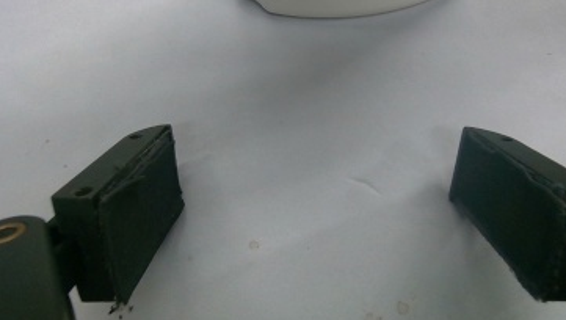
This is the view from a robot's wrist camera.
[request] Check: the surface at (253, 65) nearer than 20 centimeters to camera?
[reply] Yes.
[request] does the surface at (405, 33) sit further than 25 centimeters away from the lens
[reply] No.
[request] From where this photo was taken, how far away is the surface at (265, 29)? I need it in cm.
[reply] 13.1 centimeters.
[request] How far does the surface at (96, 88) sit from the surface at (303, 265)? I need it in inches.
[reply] 3.7 inches.
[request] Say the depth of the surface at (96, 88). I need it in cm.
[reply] 12.0 centimeters.
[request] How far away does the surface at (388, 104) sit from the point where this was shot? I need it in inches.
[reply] 4.6 inches.
